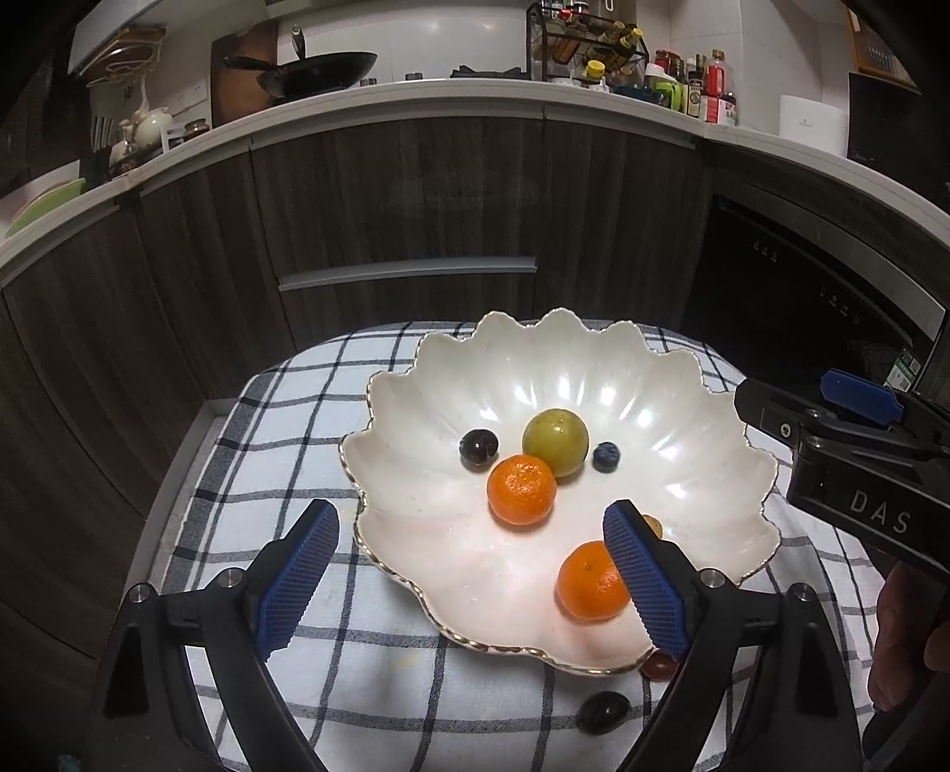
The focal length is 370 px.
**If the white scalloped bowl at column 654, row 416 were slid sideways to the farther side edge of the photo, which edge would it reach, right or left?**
left

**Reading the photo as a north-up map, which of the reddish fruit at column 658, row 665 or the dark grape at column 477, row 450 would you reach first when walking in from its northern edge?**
the dark grape

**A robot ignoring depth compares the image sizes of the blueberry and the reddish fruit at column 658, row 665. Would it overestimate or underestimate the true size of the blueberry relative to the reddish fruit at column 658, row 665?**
underestimate

